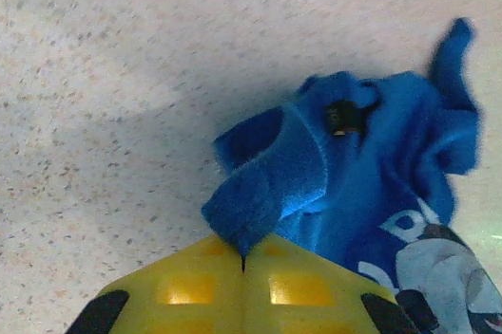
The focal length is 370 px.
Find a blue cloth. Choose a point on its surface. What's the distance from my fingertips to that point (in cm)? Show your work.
Where the fingertips would meet: at (243, 251), depth ≈ 9.3 cm
Blue cloth: at (347, 188), depth ≈ 28.1 cm
Forward = object depth − fingertip depth = 28.1 − 9.3 = 18.8 cm
Right of the fingertips ≈ 8.2 cm
Down from the fingertips ≈ 2.1 cm
Straight-line distance = √(forward² + right² + down²) = √(18.8² + 8.2² + 2.1²) = 20.6 cm
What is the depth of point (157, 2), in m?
0.228
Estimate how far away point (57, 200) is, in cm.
19.7
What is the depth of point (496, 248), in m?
0.467
